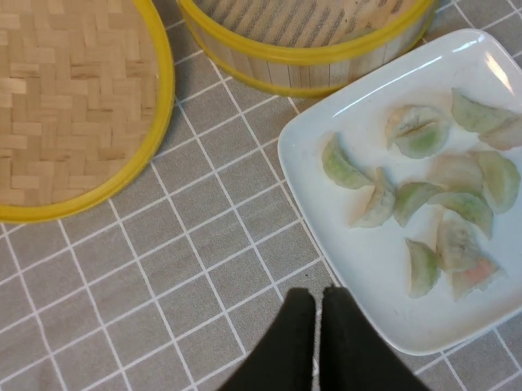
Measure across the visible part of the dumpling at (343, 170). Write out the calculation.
Physical size: about 4.6 cm
Edge pixels: (326, 145), (356, 188)
Size in the image = sqrt((356 - 326)^2 + (188 - 145)^2) = 52 px
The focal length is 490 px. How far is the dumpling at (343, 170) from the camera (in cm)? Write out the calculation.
Depth = focal length * physical size / size in the image = 490 * 4.6 / 52 = 43.3 cm
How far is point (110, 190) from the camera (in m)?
0.438
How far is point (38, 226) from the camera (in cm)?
44.1
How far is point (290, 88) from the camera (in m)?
0.451
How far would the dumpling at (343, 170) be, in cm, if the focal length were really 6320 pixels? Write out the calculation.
Depth = focal length * physical size / size in the image = 6320 * 4.6 / 52 = 559.1 cm
